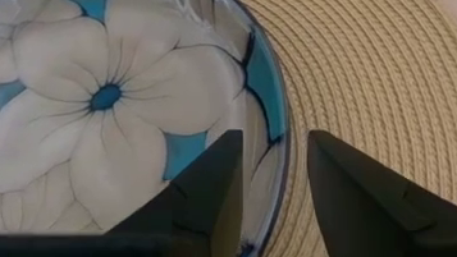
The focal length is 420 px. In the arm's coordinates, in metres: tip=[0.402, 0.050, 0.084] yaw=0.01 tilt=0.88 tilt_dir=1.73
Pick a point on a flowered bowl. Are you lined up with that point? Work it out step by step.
Flowered bowl: at (81, 86)
Where the gripper would land if lowered vertically: (295, 209)
Gap right in the image ≈ -0.109 m
Gap up in the image ≈ 0.065 m
Image right, in the arm's axes = (cos(yaw), sin(yaw)) = (cos(0.01), sin(0.01)) = (1.000, 0.010)
Image up, in the arm's axes = (-sin(yaw), cos(yaw)) = (-0.010, 1.000)
Move = gap right × image right + gap up × image up = -0.109 × (1.000, 0.010) + 0.065 × (-0.010, 1.000) = (-0.110, 0.064) m
New position = tip + move = (0.402, 0.050) + (-0.110, 0.064) = (0.292, 0.114) m
Length of the move = √((-0.110)² + 0.064²) = 0.127 m
Lined up (within 0.02 m)? 0.127 ≥ 0.02, so no
